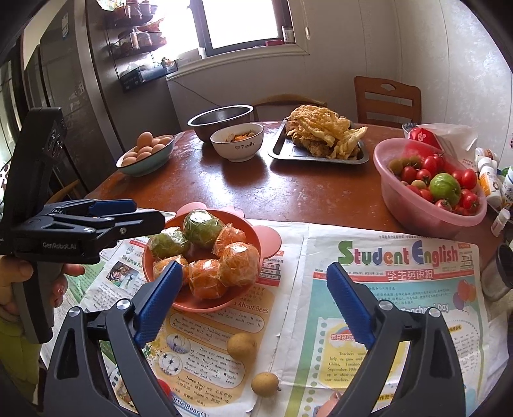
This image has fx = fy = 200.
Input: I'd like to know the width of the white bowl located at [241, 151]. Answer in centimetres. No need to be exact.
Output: 10 cm
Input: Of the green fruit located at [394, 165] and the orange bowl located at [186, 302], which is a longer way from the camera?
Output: the green fruit
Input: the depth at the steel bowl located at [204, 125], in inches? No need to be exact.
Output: 17 in
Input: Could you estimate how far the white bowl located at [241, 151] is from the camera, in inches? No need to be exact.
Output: 15 in
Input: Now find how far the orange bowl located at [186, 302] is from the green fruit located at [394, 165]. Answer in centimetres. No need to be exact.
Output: 36 cm
